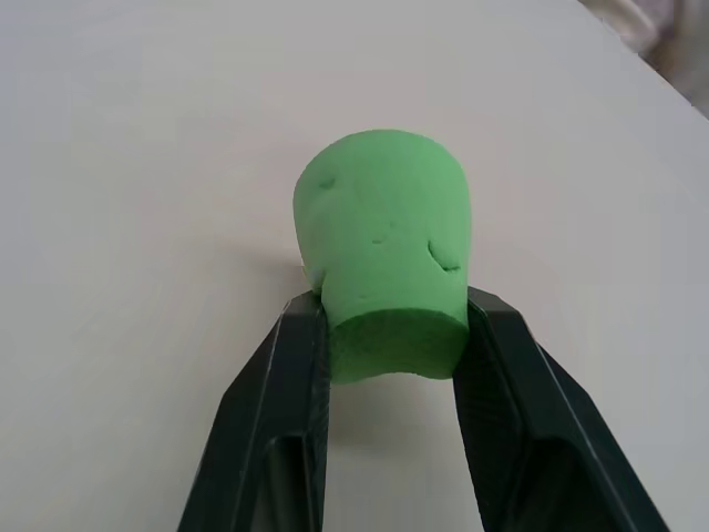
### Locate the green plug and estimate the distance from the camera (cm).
(384,261), 7.7 cm

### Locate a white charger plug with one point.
Can't see any white charger plug

